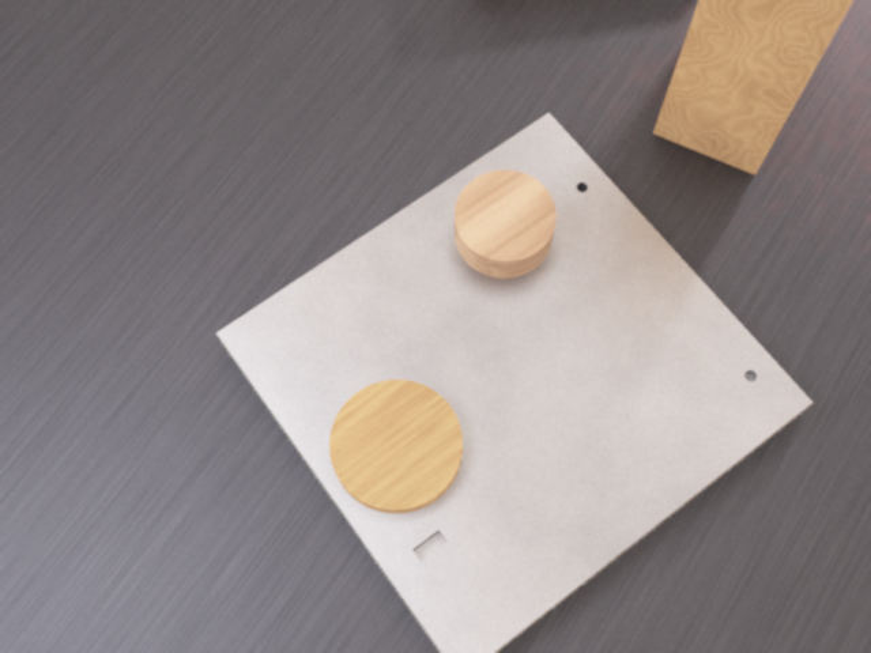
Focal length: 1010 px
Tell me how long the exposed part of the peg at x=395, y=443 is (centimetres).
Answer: 0.7cm
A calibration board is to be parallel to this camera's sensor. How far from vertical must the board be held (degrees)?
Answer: 69 deg
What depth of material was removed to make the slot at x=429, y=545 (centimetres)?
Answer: 0.4cm
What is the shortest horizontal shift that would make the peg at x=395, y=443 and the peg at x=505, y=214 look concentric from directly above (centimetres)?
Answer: 8.5cm
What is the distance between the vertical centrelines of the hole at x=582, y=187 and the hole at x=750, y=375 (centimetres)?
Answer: 8.8cm
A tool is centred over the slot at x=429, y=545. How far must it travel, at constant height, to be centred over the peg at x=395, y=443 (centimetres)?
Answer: 3.3cm
